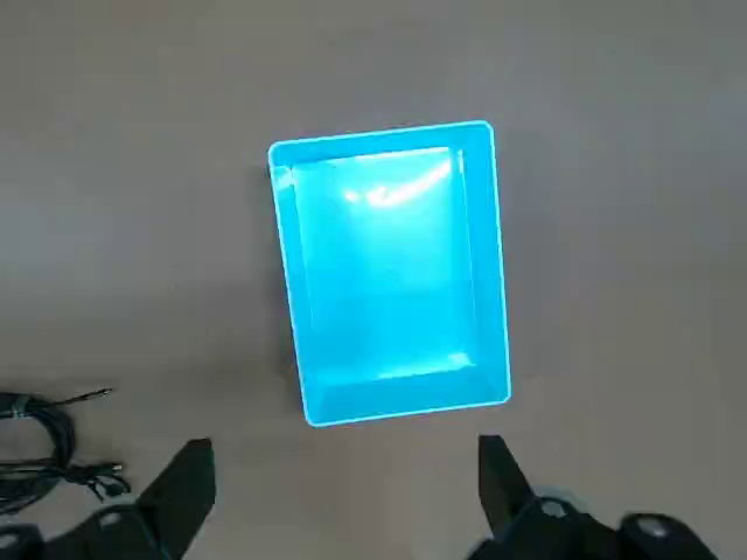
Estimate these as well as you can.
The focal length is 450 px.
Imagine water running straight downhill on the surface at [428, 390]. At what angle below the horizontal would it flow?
84°
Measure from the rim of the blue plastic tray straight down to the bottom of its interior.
8.8 cm
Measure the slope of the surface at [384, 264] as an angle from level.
2°
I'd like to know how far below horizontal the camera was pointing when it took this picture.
82°
